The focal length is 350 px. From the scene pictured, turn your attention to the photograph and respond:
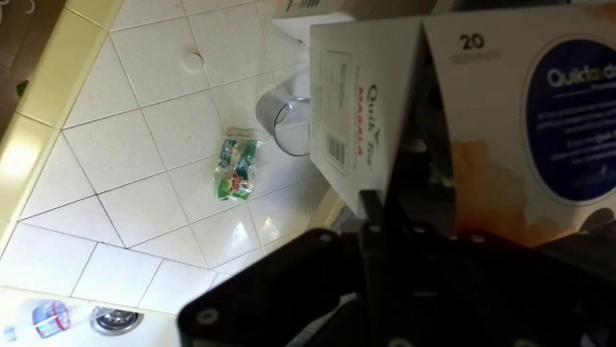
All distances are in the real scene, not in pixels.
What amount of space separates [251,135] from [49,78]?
29.6 centimetres

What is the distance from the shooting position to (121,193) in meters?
0.572

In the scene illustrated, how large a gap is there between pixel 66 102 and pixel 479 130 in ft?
1.823

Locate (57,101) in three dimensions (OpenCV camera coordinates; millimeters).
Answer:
(-352, -102, 492)

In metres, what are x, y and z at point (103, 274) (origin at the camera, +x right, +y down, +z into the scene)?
(-0.356, 0.171, 0.607)

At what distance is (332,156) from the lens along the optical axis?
22.3cm

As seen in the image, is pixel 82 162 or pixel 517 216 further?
pixel 82 162

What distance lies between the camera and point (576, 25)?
12.8 centimetres

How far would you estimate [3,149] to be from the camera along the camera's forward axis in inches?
19.06

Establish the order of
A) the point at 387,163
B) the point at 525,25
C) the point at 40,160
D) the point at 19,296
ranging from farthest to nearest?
the point at 19,296, the point at 40,160, the point at 387,163, the point at 525,25

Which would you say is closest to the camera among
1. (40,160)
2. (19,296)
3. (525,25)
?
(525,25)

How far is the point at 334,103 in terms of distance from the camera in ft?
0.694

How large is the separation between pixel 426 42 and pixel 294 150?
0.554 meters

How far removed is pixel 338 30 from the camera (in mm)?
199

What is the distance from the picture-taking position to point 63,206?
542mm

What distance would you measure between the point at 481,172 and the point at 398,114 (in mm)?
38

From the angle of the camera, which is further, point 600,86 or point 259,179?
point 259,179

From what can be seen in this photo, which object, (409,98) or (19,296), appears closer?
(409,98)

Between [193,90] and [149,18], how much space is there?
0.115 meters

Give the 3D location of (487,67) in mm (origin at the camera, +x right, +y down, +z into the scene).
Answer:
(62, -38, 124)

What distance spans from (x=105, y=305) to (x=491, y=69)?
71.4cm

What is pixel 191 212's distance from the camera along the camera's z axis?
636 mm

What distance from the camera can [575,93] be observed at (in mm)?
130
